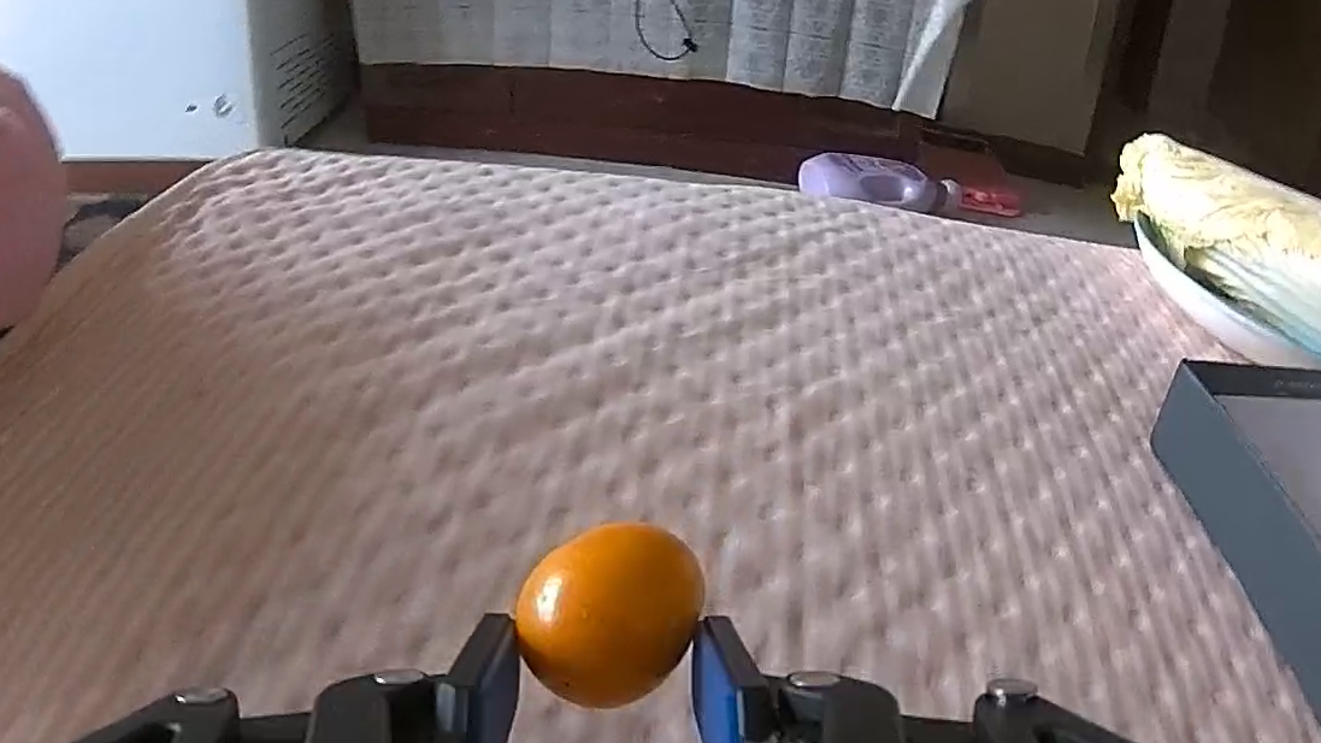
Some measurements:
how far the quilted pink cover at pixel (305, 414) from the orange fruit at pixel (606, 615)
~20.3 cm

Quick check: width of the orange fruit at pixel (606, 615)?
2.9 cm or so.

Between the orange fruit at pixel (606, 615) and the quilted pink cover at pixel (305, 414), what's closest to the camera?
The closer one is the orange fruit.

